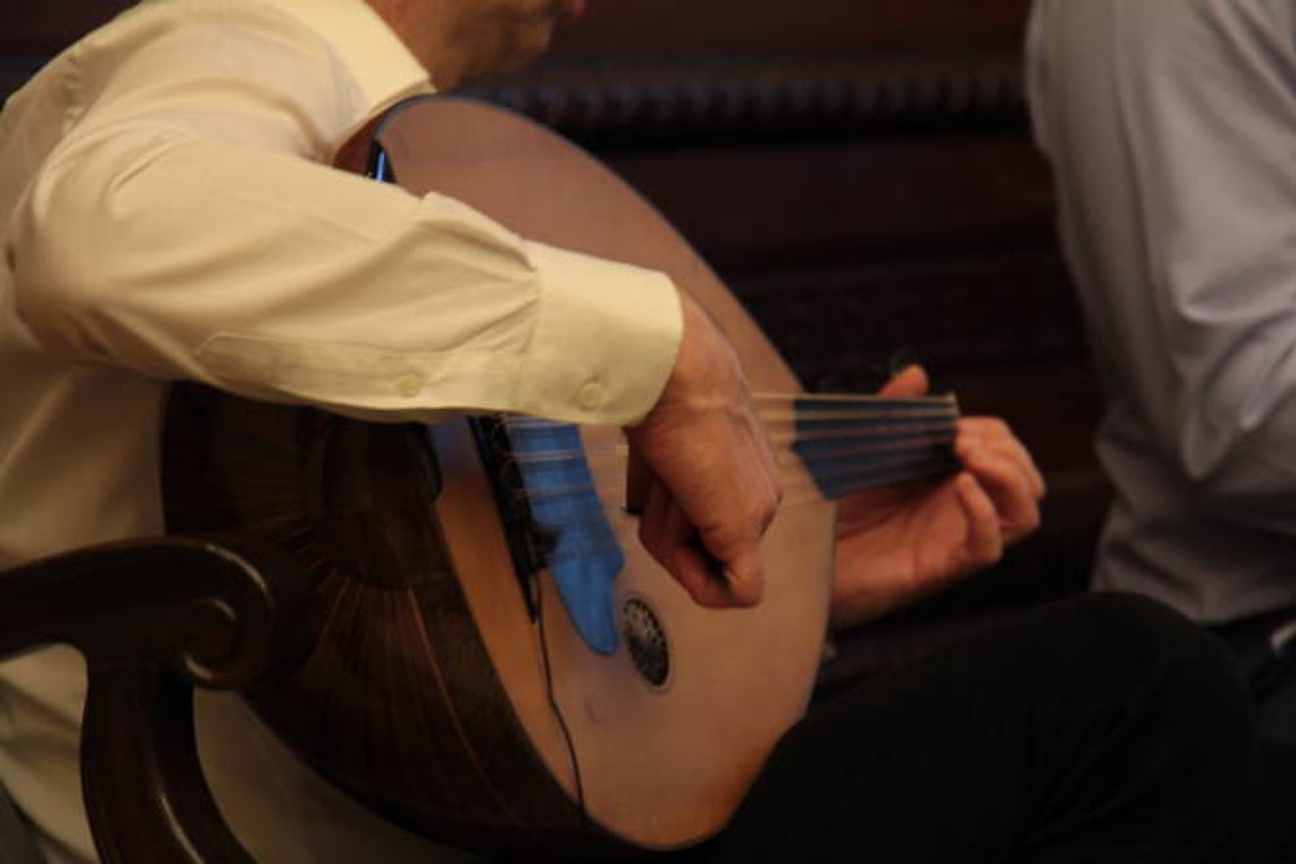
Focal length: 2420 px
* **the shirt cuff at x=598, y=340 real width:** 76 millimetres
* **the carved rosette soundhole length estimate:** 49 millimetres
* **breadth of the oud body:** 360 millimetres
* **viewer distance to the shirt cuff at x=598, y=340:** 1110 millimetres
